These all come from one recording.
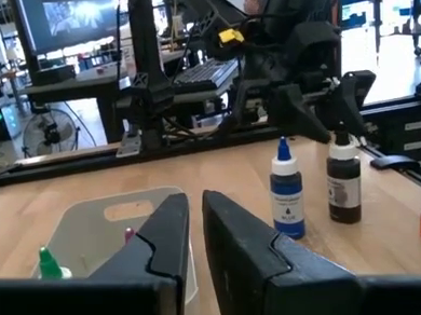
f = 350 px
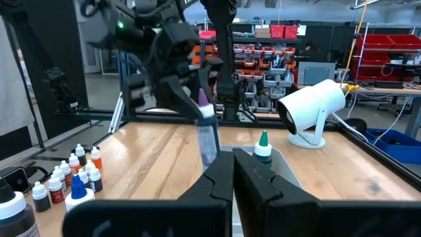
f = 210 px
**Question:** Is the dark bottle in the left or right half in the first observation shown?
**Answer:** right

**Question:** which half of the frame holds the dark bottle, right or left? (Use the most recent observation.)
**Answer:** left

